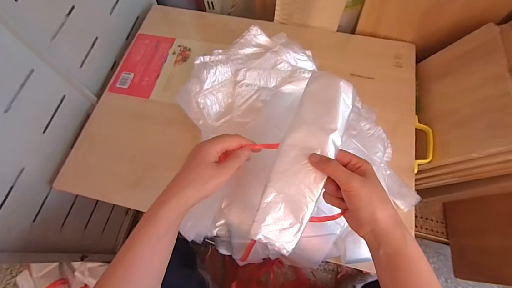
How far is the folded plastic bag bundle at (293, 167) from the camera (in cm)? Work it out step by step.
Edges: (338, 78), (269, 248)
Real span ≈ 24.4 cm
Span in pixels = √((338 - 269)² + (248 - 78)²) = 183 px
Focal length ≈ 260 px
Distance from the camera = focal length · real span / span in pixels = 260 · 24.4 / 183 = 34.7 cm
